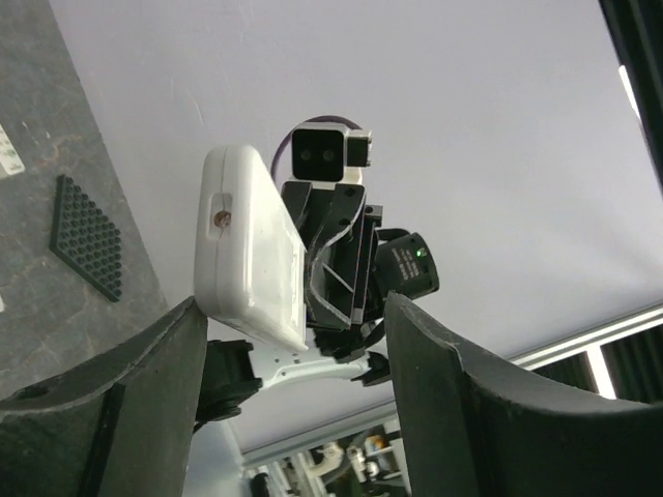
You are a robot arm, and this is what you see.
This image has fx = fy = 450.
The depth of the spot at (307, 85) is 32.4 in.
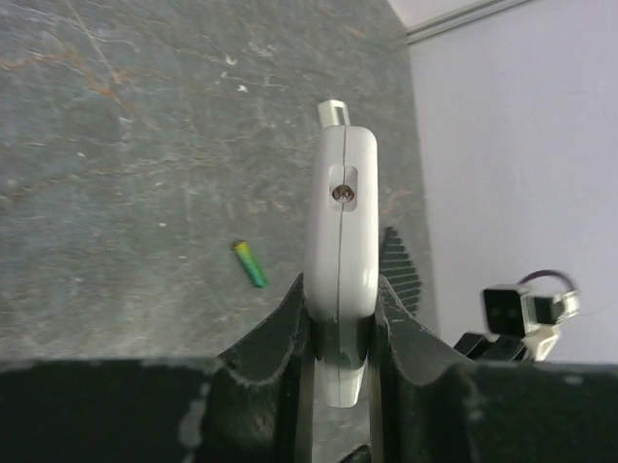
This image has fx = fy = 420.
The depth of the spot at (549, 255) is 27.8 in.
